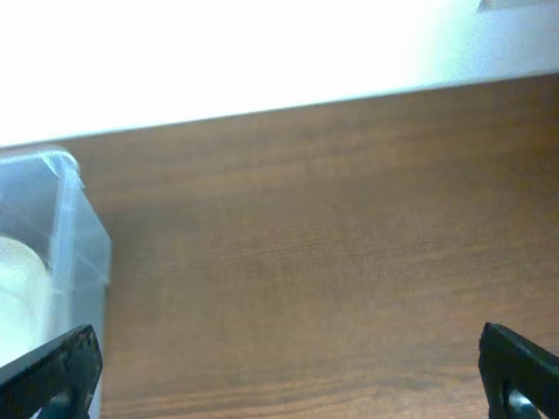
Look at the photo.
the container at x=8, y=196 side relative to gripper (left/right): left
